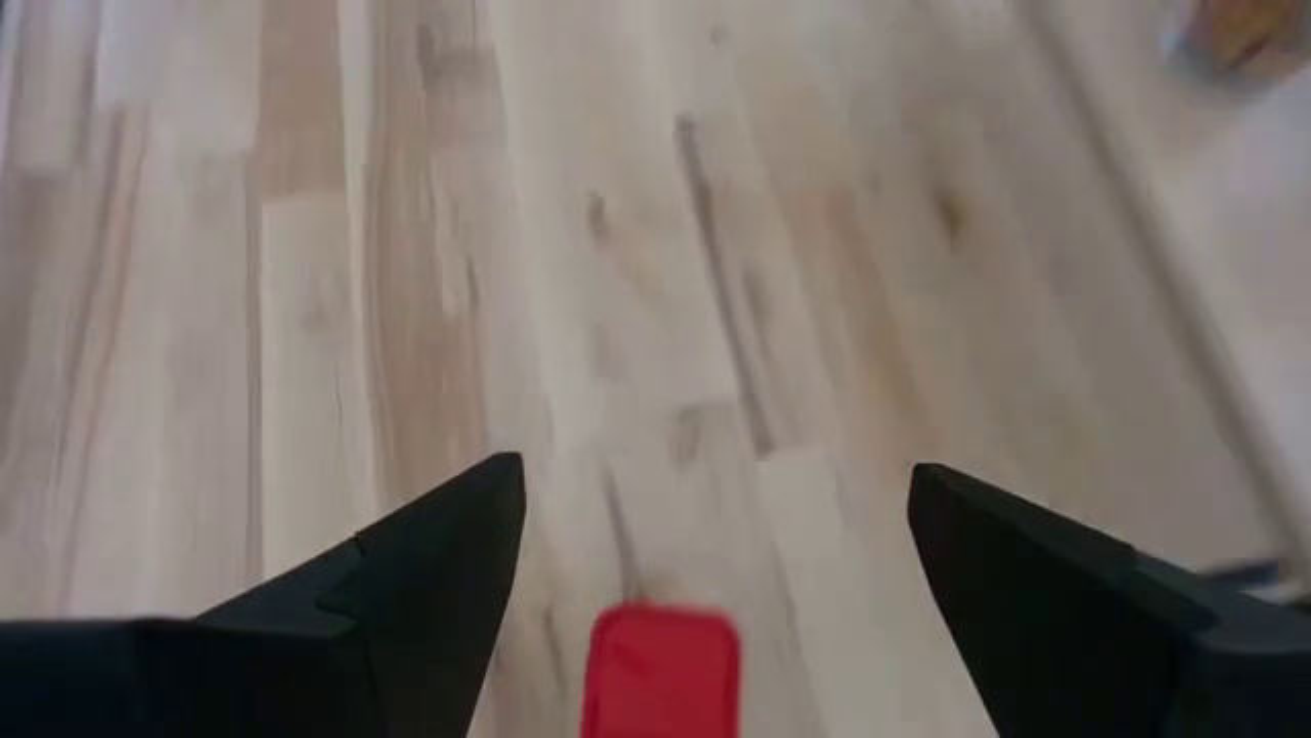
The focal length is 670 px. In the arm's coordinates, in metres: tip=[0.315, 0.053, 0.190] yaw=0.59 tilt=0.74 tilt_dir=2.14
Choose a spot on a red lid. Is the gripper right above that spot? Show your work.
Red lid: at (666, 654)
Where the gripper would land: (676, 582)
Error right in the picture ≈ -0.006 m
Error up in the picture ≈ -0.029 m
Picture right, in the arm's axes = (cos(yaw), sin(yaw)) = (cos(0.59), sin(0.59)) = (0.831, 0.556)
Picture up, in the arm's axes = (-sin(yaw), cos(yaw)) = (-0.556, 0.831)
Move = error right × picture right + error up × picture up = -0.006 × (0.831, 0.556) + (-0.029) × (-0.556, 0.831) = (0.011, -0.027) m
New position = tip + move = (0.315, 0.053) + (0.011, -0.027) = (0.326, 0.026) m
Length of the move = √(0.011² + (-0.027)²) = 0.029 m
Lined up (within 0.02 m)? 0.029 ≥ 0.02, so no
